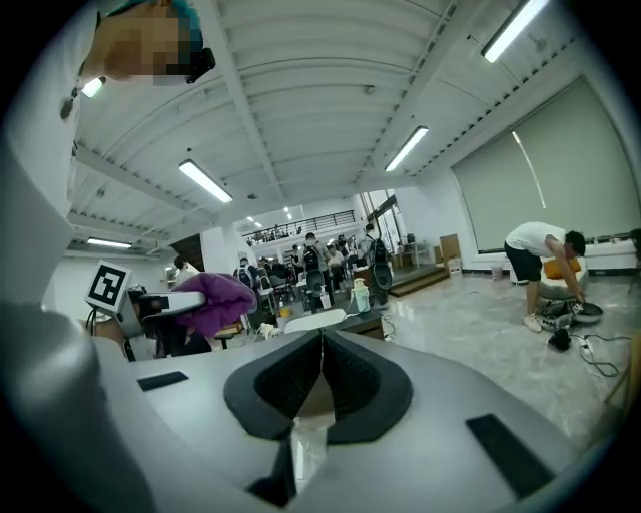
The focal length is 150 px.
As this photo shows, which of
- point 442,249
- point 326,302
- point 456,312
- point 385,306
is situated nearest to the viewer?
point 326,302

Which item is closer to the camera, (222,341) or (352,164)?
(222,341)

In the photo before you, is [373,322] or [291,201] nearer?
[373,322]

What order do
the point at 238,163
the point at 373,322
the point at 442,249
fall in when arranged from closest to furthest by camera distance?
the point at 373,322 → the point at 238,163 → the point at 442,249

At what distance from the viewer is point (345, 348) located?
82mm

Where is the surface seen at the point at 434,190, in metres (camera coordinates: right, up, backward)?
(2.988, 1.732, -3.302)

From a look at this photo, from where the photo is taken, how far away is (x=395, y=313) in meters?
2.322

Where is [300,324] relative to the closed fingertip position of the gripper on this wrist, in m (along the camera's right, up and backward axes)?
(-0.142, -0.441, -0.934)

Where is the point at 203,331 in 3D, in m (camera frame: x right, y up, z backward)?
(-0.191, -0.122, -0.195)

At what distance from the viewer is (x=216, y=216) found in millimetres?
3355

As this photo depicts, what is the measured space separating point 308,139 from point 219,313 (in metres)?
2.459

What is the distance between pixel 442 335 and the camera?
1.350 meters

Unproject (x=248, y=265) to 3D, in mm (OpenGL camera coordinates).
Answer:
(-1476, -183, -2907)

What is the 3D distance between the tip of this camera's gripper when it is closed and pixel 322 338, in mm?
11

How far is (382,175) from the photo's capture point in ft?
11.455

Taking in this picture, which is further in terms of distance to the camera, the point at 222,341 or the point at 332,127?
the point at 332,127

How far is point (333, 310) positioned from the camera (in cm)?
118.1

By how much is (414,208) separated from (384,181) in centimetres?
133.2

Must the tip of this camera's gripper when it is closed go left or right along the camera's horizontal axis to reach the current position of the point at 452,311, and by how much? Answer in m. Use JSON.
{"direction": "right", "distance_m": 1.903}

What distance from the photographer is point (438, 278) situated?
3.059m

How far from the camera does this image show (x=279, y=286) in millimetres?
3876

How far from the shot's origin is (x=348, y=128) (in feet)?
5.911

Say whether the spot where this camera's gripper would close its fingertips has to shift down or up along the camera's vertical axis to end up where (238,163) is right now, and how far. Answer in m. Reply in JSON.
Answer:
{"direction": "up", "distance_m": 1.473}

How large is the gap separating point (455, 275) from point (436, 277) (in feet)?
1.498

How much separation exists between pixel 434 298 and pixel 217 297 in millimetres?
3186

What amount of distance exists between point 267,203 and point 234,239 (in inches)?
48.73

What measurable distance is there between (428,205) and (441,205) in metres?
0.409
